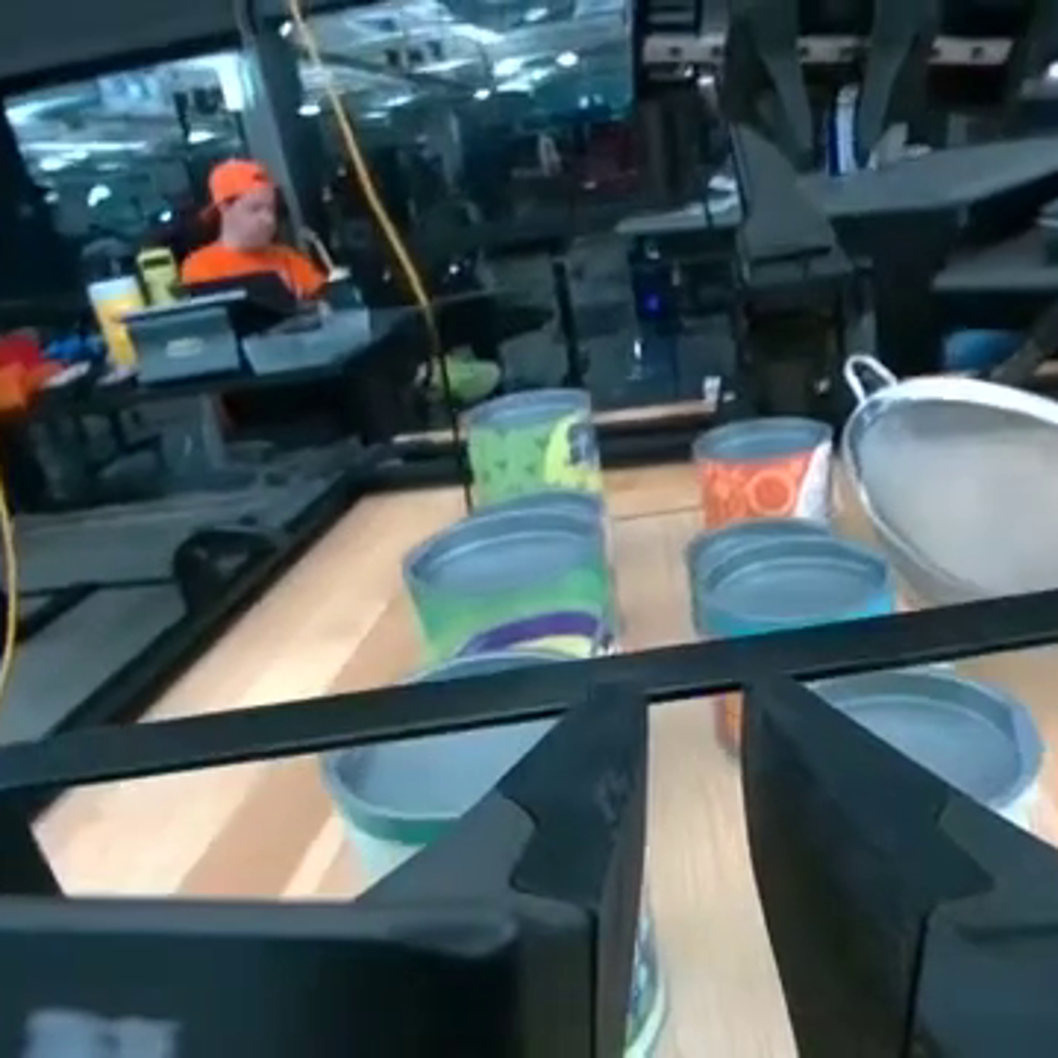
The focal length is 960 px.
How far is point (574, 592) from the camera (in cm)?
28.4
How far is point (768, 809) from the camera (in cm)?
9.0
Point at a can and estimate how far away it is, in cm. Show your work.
Pixel: (762, 456)
Endpoints: (701, 475), (830, 468)
Size in pixels = √((830 − 701)² + (475 − 468)²) = 129 px
Physical size ≈ 5.8 cm
Depth = focal length × physical size ÷ size in pixels = 960 × 5.8 ÷ 129 = 43.2 cm
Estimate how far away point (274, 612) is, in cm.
59.7
